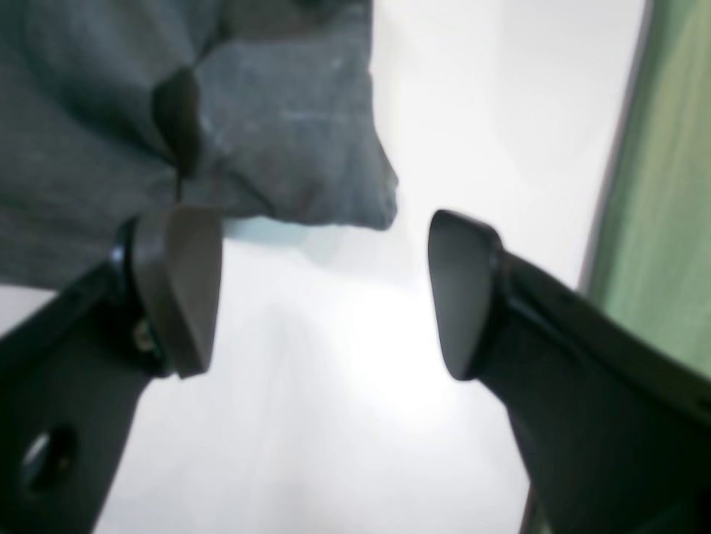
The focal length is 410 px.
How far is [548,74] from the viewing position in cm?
21.5

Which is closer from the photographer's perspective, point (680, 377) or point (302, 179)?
point (680, 377)

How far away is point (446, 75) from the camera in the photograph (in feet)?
0.629

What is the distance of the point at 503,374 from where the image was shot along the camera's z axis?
84 mm

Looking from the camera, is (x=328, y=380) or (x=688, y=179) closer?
(x=328, y=380)

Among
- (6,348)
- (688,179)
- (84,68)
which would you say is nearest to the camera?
(6,348)

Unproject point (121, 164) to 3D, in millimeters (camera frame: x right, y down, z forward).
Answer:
(-83, -36, 136)

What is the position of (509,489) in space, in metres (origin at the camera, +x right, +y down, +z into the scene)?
(0.083, 0.121, 0.227)

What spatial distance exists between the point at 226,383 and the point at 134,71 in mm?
117

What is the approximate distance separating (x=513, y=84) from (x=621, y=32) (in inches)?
3.21

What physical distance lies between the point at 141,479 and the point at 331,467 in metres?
0.080

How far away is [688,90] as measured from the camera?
9.87 inches

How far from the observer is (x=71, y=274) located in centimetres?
13.6

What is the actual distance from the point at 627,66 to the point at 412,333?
194 mm

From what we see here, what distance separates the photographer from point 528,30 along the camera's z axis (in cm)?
20.8

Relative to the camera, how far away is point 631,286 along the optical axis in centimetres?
24.7

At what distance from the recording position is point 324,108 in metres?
0.145

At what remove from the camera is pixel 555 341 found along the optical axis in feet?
0.225

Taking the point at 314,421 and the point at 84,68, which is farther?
the point at 314,421

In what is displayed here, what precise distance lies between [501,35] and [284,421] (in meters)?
0.208

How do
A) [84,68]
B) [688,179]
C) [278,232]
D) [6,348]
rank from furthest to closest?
1. [688,179]
2. [278,232]
3. [84,68]
4. [6,348]

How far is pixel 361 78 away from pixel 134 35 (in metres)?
0.079

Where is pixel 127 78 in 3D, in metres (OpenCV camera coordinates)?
(-0.070, -0.058, 0.118)
